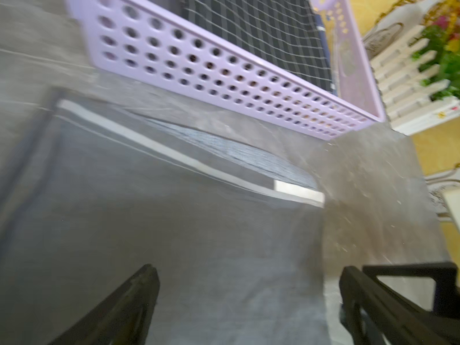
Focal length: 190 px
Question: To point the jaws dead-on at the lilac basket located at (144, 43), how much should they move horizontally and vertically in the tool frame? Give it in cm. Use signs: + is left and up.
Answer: +7.7, +10.0

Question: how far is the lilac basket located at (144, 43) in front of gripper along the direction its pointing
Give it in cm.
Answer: 10.6

